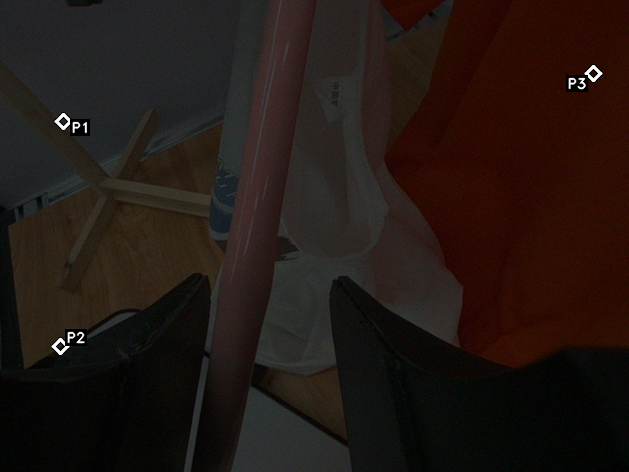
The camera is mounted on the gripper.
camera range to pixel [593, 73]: 9in.
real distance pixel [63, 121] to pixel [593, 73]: 23in.
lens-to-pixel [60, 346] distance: 18in.
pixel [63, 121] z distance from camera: 21in.
